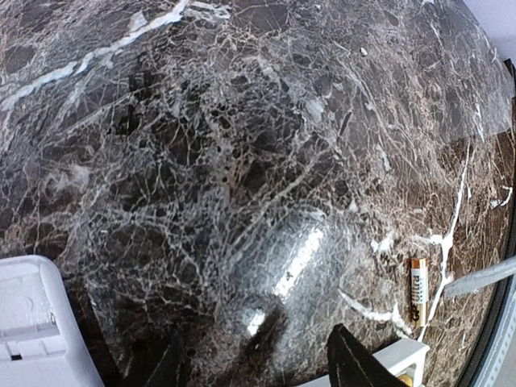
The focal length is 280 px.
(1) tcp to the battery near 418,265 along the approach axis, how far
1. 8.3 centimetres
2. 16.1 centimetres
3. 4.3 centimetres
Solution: 3
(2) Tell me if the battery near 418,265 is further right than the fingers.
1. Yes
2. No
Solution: 1
